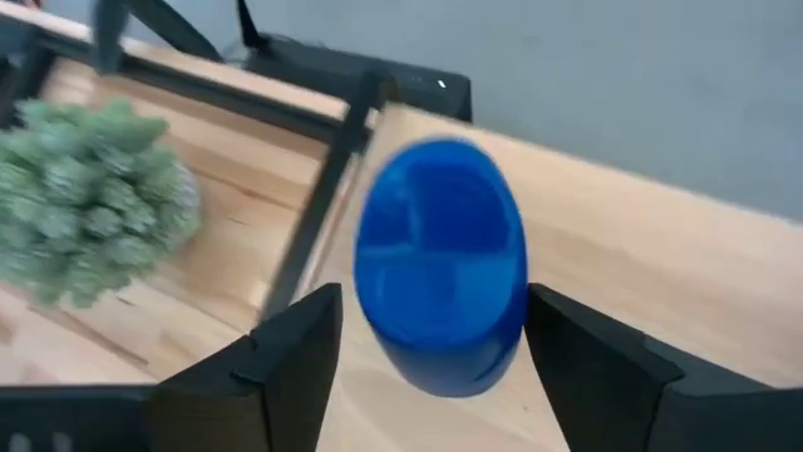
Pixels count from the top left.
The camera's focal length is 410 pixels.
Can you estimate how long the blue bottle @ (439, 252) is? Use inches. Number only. 2.6
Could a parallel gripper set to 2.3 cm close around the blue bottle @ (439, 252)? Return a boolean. False
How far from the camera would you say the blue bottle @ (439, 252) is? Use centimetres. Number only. 9.0
